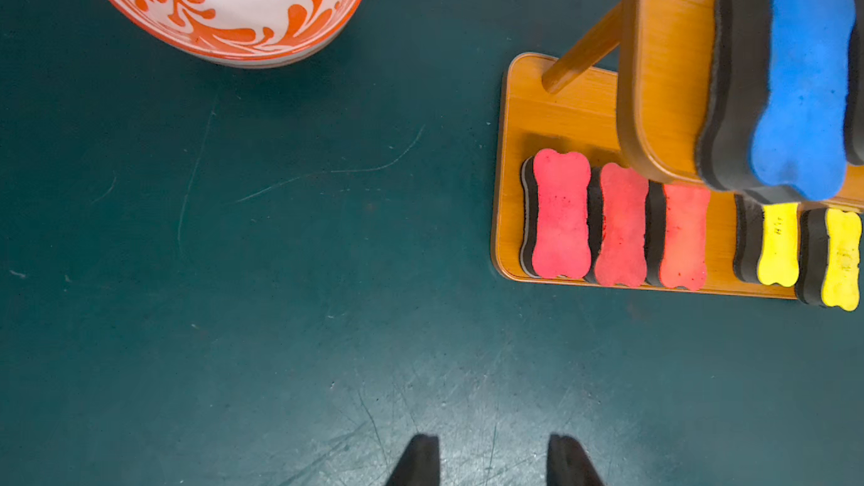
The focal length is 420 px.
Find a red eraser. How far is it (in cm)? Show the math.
Position in the image: (554, 254)
Endpoints: (556, 151), (556, 277)
Apparent span = 277 - 151 = 126 px
Real span: about 6.9 cm
Depth = focal length * real span / apparent span = 420 * 6.9 / 126 = 23.0 cm
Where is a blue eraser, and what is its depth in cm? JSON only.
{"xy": [772, 139], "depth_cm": 12.0}
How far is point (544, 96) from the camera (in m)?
0.272
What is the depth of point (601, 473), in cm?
27.4
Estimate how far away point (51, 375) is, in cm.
19.4
